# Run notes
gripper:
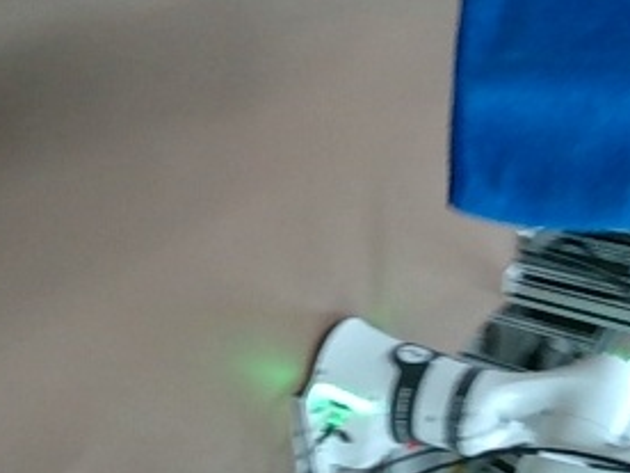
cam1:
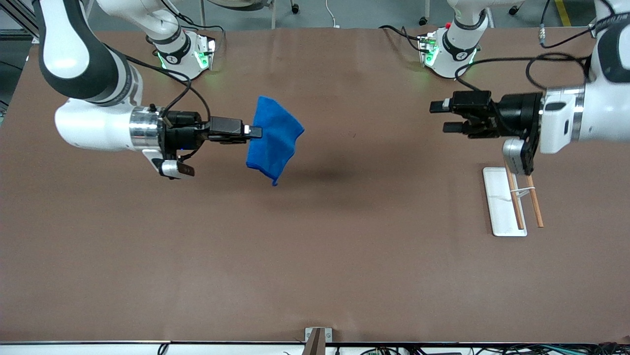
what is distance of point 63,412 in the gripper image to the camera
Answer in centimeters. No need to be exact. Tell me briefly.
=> I'd say 78 cm.
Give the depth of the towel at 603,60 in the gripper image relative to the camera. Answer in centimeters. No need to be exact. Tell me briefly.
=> Roughly 32 cm from the viewpoint.
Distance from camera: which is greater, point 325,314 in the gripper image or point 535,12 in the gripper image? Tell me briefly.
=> Point 325,314 in the gripper image is deeper.
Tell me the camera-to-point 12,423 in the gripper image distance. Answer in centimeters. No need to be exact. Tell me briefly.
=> 73 cm from the camera.
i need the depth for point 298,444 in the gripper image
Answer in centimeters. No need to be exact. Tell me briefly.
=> It's roughly 114 cm from the lens.
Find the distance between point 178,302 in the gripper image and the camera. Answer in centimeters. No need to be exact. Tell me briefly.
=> Roughly 88 cm.
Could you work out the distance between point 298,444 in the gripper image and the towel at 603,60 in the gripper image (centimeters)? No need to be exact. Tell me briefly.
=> About 89 cm.
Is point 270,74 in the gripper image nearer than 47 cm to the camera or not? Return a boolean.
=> false
